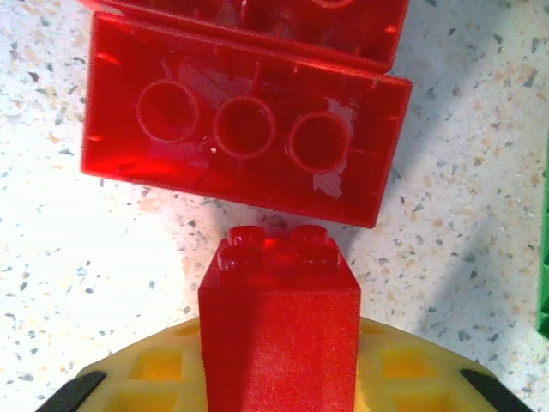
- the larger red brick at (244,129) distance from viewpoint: 7.1 centimetres
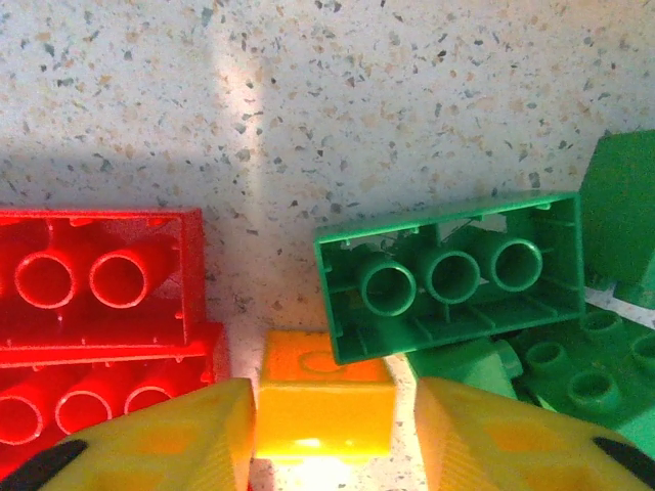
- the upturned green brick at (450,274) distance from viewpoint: 10.3 centimetres
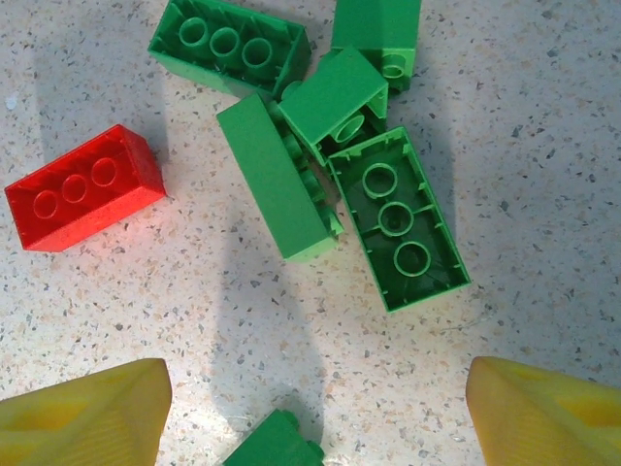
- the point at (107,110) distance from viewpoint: 19.3 centimetres
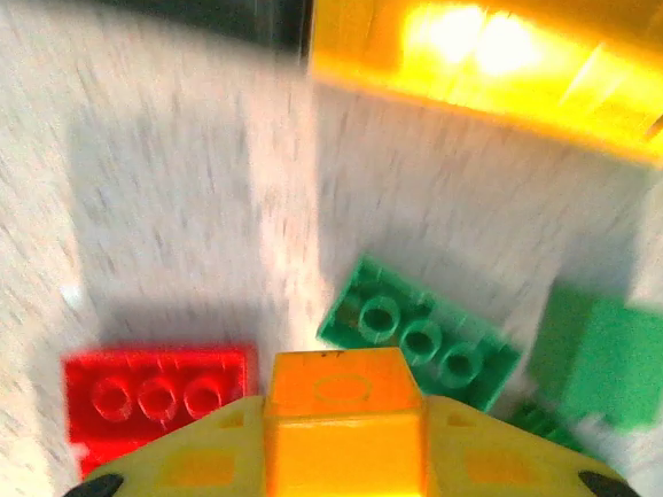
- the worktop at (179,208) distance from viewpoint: 17.2 centimetres
